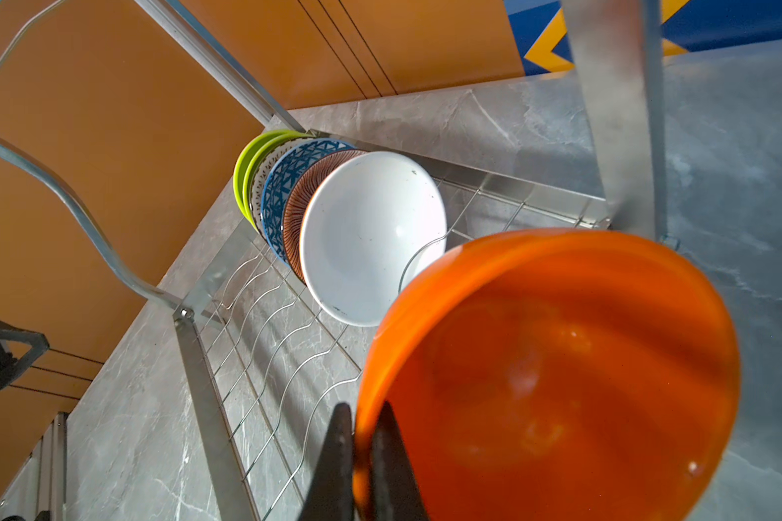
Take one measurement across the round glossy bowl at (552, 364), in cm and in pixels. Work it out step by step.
True size ≈ 10.2 cm
Edge pixels: (361, 382), (739, 382)
Size in the image = 739 − 361 = 378 px
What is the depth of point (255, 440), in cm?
33.0
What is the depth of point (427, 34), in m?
0.411
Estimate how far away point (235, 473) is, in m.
0.262
